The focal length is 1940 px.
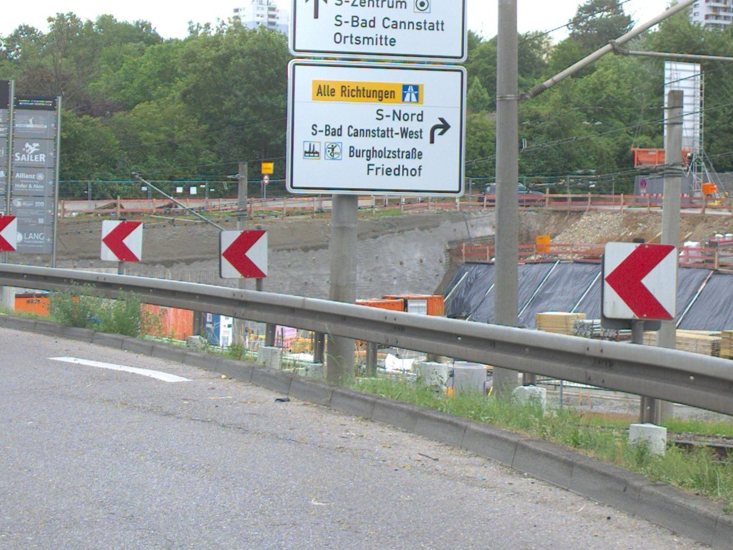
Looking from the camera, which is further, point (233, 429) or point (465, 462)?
point (233, 429)

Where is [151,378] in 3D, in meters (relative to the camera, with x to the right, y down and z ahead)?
(-2.01, 0.96, 18.03)

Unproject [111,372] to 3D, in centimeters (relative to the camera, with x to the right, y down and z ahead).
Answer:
(-245, 93, 1860)

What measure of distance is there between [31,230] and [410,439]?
48.0 ft

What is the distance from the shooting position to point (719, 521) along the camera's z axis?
905 centimetres

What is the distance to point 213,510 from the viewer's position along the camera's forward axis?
10250mm

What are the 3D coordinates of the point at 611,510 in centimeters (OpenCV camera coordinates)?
(129, 123, 1026)

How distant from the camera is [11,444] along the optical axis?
13.3 m

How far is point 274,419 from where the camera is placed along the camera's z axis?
591 inches

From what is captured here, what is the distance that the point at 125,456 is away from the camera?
12628 millimetres

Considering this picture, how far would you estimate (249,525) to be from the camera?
976 centimetres

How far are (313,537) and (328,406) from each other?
6563 millimetres

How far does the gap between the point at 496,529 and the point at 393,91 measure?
373 inches

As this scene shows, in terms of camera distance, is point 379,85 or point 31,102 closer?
point 379,85

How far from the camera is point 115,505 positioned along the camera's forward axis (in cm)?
1043

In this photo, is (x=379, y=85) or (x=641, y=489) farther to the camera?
(x=379, y=85)

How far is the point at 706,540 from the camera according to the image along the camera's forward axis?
29.8 feet

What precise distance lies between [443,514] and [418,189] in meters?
8.76

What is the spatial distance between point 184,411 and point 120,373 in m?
3.12

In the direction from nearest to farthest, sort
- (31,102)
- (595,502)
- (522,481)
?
(595,502) → (522,481) → (31,102)

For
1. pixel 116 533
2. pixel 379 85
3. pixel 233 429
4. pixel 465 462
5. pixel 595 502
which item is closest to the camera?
pixel 116 533

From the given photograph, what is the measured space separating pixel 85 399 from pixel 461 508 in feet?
23.1

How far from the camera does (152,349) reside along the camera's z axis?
20656mm
